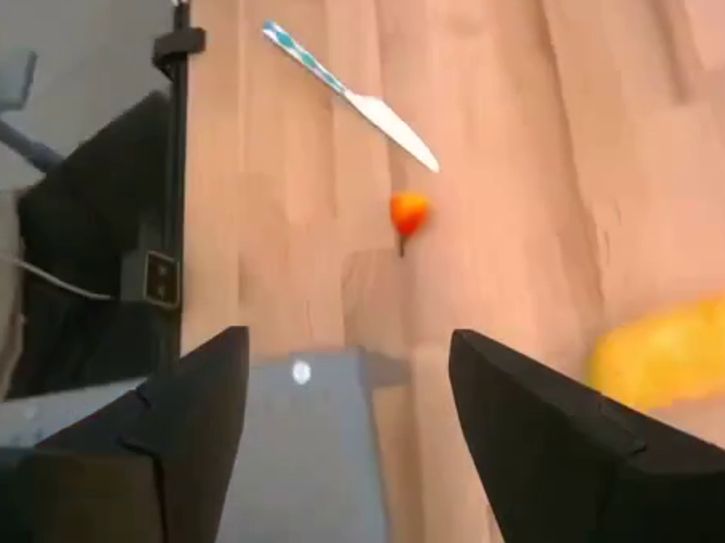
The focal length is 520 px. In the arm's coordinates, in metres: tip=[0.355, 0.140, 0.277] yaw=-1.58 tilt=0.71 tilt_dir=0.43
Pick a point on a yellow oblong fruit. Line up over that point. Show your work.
Yellow oblong fruit: at (703, 350)
Spot straight below the gripper: (464, 389)
Offset right in the image ≈ 0.136 m
Offset up in the image ≈ 0.019 m
Image right, in the arm's axes = (cos(yaw), sin(yaw)) = (cos(-1.58), sin(-1.58)) = (-0.009, -1.000)
Image up, in the arm's axes = (-sin(yaw), cos(yaw)) = (1.000, -0.009)
Move = offset right · image right + offset up · image up = 0.136 · (-0.009, -1.000) + 0.019 · (1.000, -0.009) = (0.018, -0.136) m
Goal = tip + move = (0.355, 0.140) + (0.018, -0.136) = (0.373, 0.004) m
Length of the move = √(0.018² + (-0.136)²) = 0.137 m
Lined up already (within 0.02 m)? 0.137 ≥ 0.02, so no
